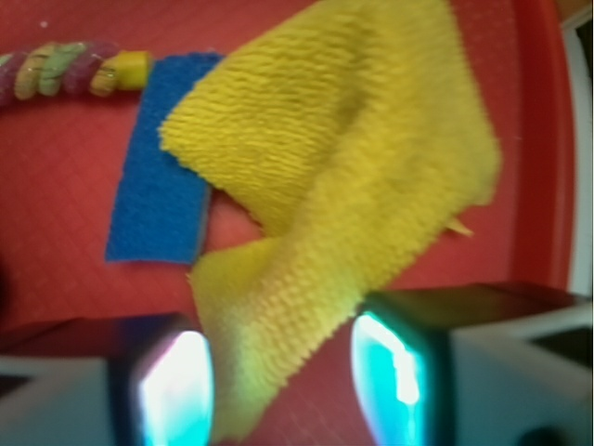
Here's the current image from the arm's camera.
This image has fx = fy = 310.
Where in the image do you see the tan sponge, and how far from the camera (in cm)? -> I can't tell, because I don't see any tan sponge.
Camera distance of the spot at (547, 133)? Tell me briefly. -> The range from the camera to the spot at (547, 133) is 11.2 cm.
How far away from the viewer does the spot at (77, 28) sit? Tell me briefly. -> The range from the camera to the spot at (77, 28) is 11.1 cm.
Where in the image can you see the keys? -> I'd need a view that shows the keys, and this one doesn't.
